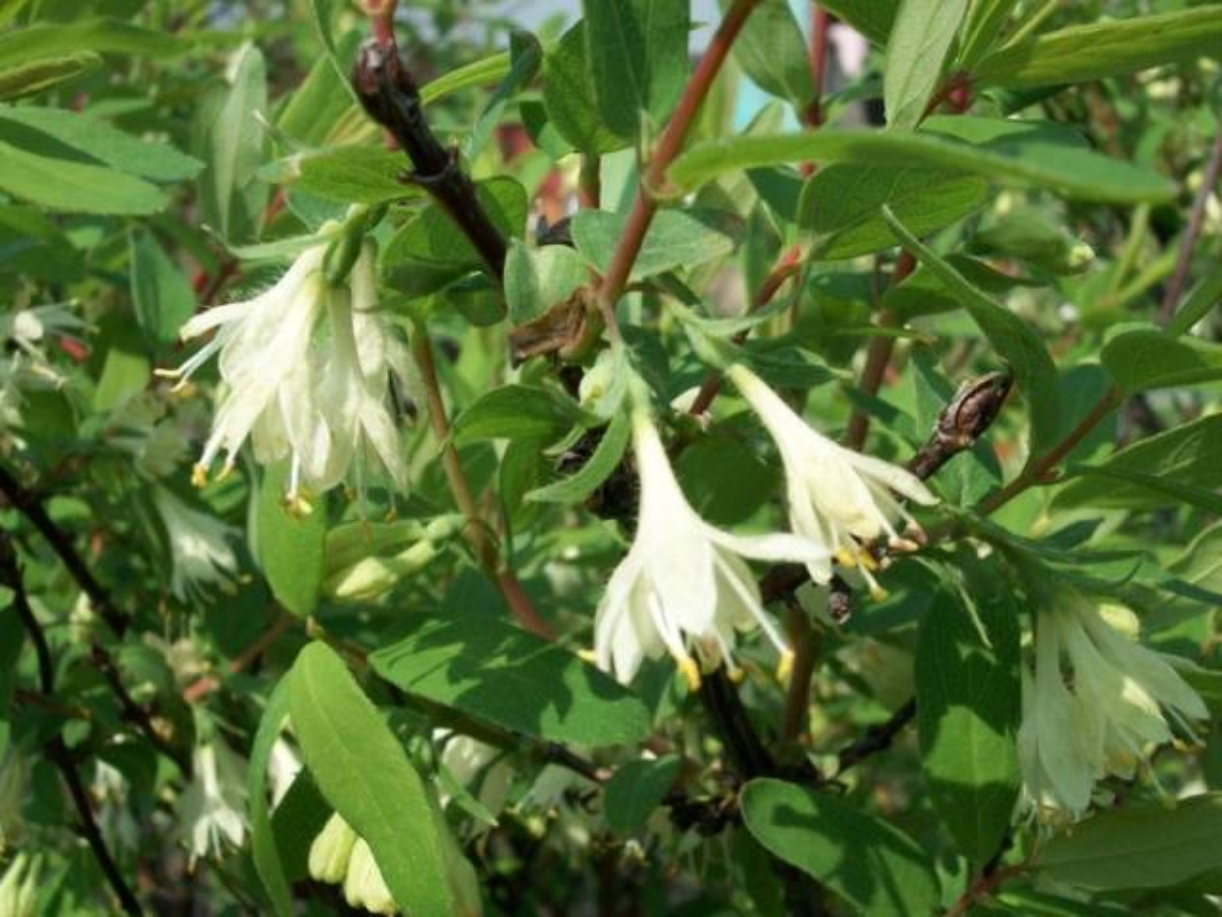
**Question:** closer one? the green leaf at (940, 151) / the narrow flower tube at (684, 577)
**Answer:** green leaf

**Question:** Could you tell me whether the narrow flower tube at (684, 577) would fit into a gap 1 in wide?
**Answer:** yes

